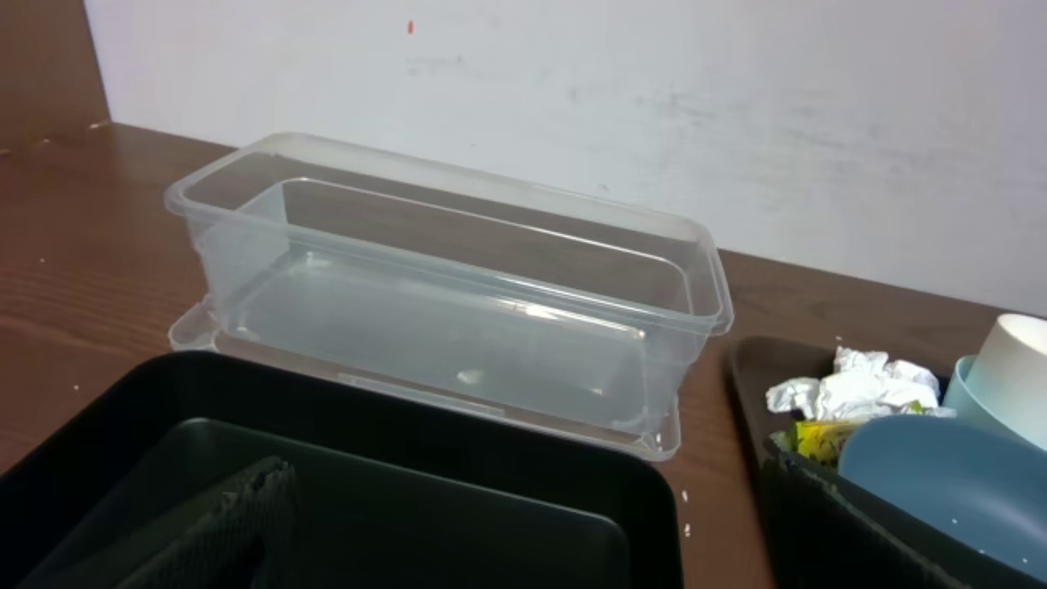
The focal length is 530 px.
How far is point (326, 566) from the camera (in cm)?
23.5
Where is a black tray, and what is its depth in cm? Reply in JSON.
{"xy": [455, 499], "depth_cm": 27.7}
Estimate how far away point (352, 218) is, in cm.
41.2
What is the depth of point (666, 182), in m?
0.58
